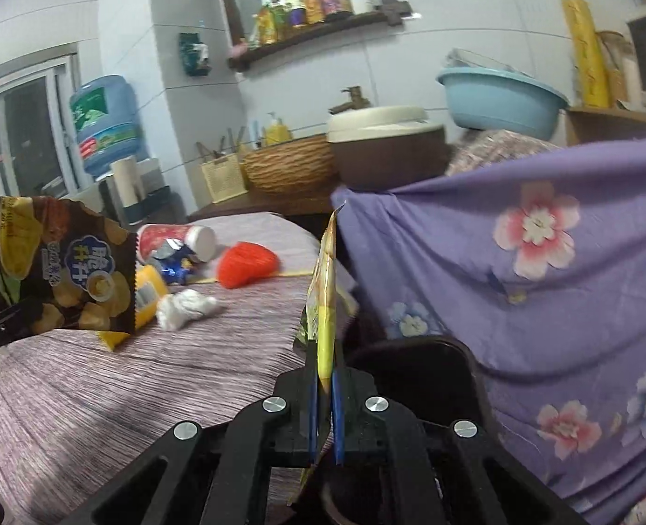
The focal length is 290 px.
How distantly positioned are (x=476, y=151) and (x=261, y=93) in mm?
942

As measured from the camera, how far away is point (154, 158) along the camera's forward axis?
0.940m

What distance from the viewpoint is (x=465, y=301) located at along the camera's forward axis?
0.499 metres

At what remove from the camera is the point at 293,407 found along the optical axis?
0.080 meters

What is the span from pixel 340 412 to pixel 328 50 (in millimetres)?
1151

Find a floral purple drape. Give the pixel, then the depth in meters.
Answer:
(555,277), 0.326 meters

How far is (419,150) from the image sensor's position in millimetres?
533

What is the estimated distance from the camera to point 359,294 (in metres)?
0.686

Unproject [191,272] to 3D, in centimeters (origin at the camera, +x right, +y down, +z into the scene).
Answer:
(-19.7, 1.3, 39.9)

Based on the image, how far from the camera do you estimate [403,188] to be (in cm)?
54.1

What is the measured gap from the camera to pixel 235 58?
923 mm

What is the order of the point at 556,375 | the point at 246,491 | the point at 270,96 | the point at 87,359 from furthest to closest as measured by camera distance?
the point at 270,96
the point at 556,375
the point at 87,359
the point at 246,491

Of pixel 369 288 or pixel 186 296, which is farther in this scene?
pixel 369 288

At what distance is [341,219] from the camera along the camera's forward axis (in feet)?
2.113

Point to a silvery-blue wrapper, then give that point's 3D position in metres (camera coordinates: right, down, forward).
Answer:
(174, 256), at (-0.228, -0.012, 0.399)

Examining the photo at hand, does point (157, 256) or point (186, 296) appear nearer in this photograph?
point (186, 296)

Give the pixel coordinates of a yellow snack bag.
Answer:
(323, 310)

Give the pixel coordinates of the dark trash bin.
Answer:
(444, 374)

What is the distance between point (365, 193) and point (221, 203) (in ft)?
1.822

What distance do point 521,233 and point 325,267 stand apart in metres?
0.421

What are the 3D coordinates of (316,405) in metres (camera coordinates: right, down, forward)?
(-0.002, 0.044, 0.081)
